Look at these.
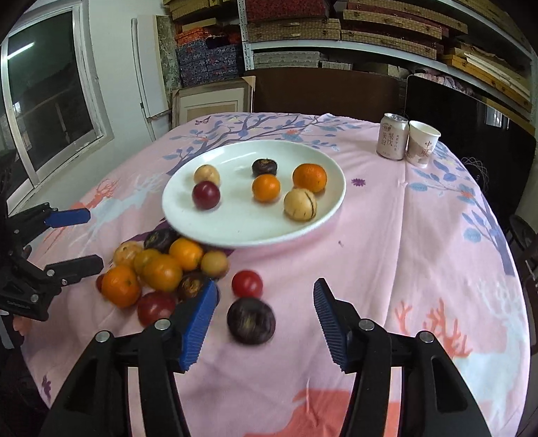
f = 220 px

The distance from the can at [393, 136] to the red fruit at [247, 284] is 390 millimetres.
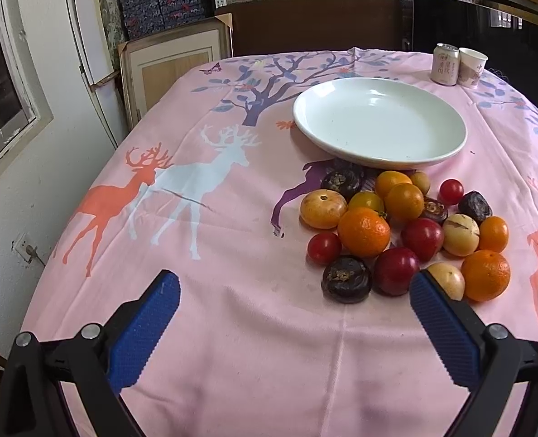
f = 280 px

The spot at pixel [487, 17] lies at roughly 730 millimetres from the camera.
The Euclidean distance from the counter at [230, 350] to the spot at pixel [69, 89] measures 1404 millimetres.
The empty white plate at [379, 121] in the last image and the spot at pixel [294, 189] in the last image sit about 189 millimetres from each other.
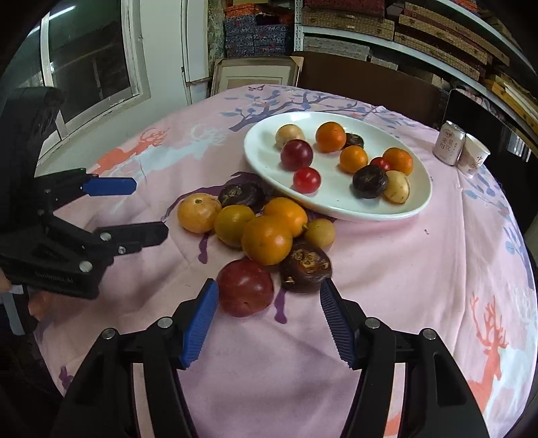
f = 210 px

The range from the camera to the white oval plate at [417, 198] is 194 millimetres.
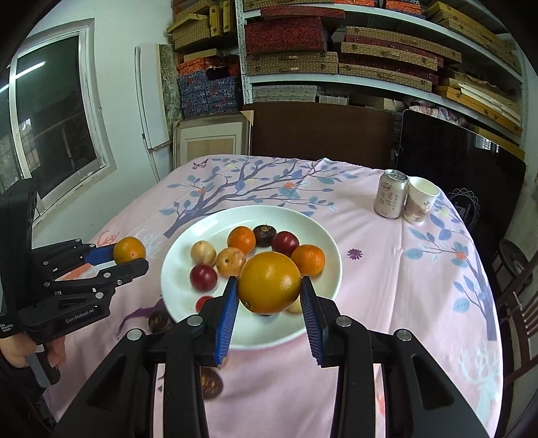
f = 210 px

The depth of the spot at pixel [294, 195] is 468 millimetres.
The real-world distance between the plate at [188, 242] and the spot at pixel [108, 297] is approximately 212 millimetres.
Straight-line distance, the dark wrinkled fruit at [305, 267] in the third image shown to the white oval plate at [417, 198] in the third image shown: 164 millimetres.
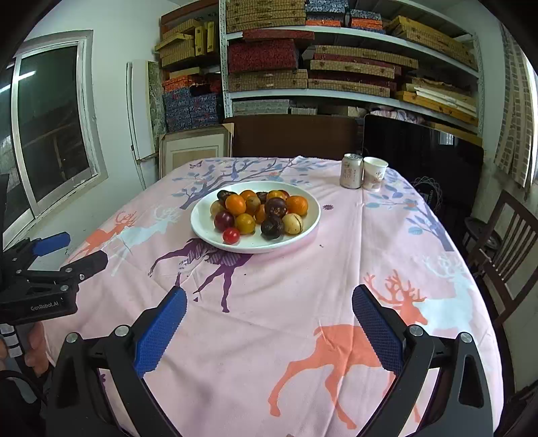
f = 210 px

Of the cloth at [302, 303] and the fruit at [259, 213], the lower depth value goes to the cloth.
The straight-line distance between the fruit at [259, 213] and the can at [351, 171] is 305 millimetres.
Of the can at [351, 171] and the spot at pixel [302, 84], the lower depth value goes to the can at [351, 171].
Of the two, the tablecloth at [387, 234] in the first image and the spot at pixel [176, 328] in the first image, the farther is the tablecloth at [387, 234] in the first image.
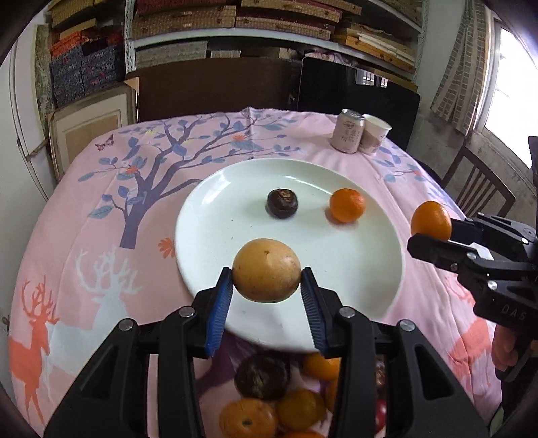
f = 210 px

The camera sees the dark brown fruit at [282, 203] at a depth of 246 millimetres.
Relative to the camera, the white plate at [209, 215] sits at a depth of 233 millimetres.
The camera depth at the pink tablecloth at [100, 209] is 237 millimetres.
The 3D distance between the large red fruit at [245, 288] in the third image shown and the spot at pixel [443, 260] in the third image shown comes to 213 millimetres.
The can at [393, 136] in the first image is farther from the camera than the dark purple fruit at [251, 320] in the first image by 202 millimetres.
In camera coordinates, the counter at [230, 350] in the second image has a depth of 196 millimetres.
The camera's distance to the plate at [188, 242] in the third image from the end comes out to 327 millimetres.
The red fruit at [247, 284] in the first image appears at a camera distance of 185 millimetres.
